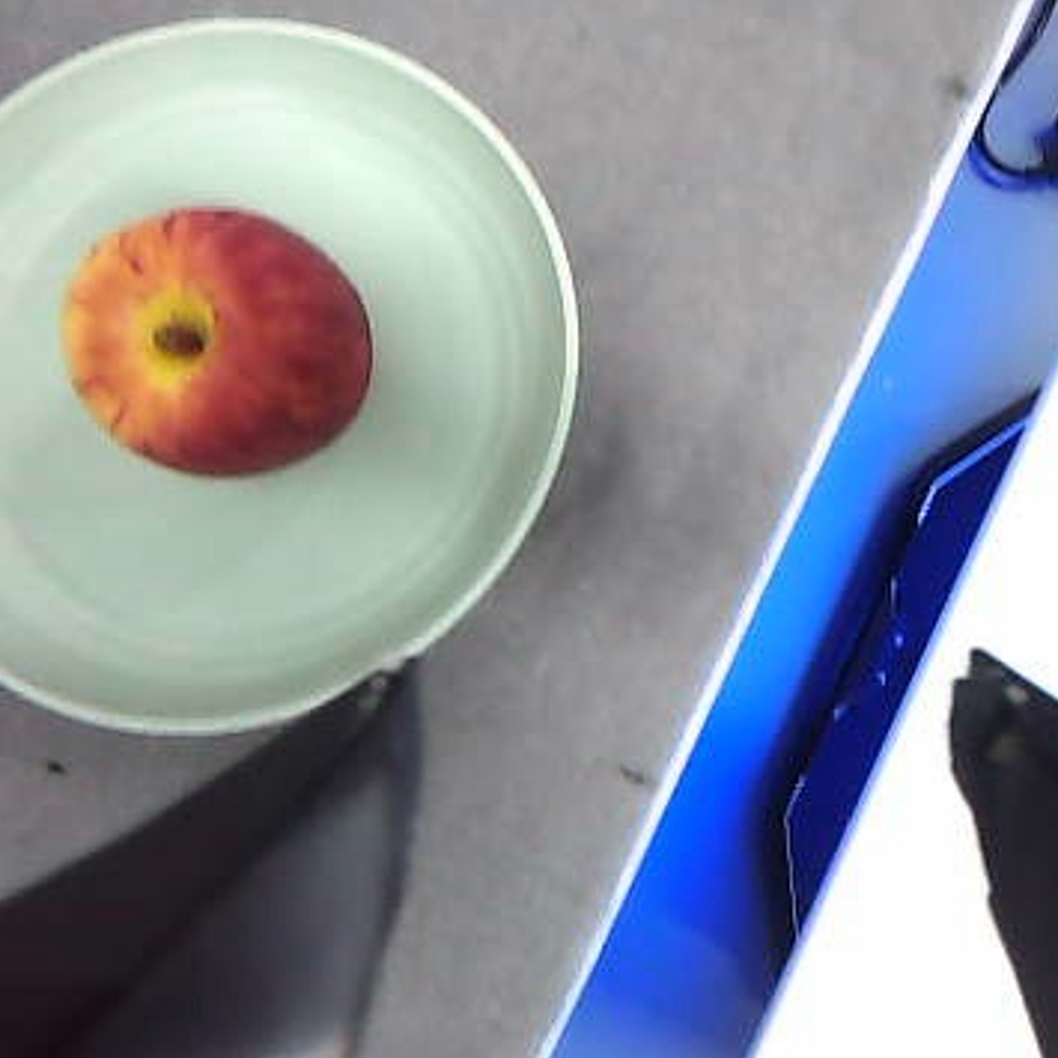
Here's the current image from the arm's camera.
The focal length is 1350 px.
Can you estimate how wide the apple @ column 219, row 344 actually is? 76 mm
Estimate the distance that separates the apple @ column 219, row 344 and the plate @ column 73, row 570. 97 mm
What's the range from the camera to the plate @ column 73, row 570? 378 mm
